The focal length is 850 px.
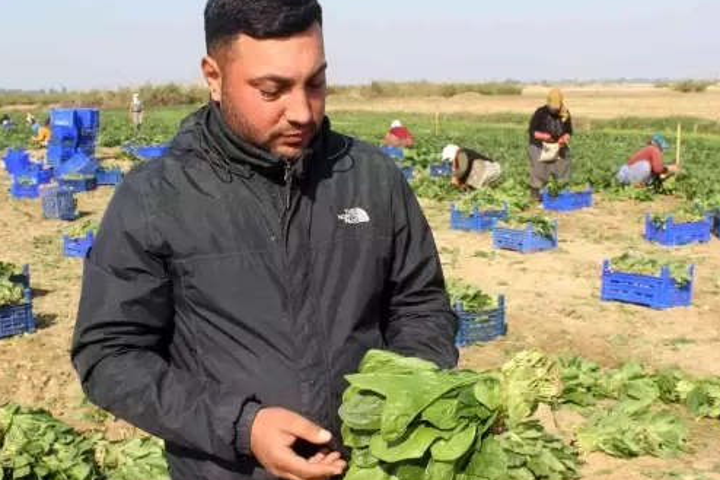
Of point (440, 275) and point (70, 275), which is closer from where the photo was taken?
point (440, 275)

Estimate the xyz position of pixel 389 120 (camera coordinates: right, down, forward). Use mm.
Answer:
(1725, -6916, 49161)

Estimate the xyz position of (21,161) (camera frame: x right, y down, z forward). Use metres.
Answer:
(-8.53, -1.98, 21.24)

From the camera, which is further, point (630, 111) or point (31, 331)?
point (630, 111)

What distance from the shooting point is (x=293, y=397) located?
2.15 meters

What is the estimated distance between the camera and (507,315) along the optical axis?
940 cm

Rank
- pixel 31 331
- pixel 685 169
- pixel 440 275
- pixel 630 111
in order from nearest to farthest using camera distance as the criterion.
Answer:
pixel 440 275 → pixel 31 331 → pixel 685 169 → pixel 630 111

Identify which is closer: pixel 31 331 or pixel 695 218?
pixel 31 331

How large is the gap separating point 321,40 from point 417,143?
27.6 m

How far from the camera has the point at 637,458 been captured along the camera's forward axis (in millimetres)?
5831

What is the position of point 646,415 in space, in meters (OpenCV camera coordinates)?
(2.10, 1.28, 6.22)

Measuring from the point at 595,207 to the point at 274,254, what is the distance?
1473 cm

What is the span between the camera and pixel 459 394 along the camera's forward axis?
2278mm

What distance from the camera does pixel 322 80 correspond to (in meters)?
2.22

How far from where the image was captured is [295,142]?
7.10ft

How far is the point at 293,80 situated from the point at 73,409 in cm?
565

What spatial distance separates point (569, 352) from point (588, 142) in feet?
78.2

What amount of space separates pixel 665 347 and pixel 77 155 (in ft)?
54.3

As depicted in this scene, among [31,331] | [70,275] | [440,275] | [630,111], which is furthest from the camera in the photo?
[630,111]

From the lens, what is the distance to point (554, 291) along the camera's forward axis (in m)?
10.4

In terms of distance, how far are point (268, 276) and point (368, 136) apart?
3243 cm

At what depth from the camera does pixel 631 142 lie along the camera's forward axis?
30.8 m

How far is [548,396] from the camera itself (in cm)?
328
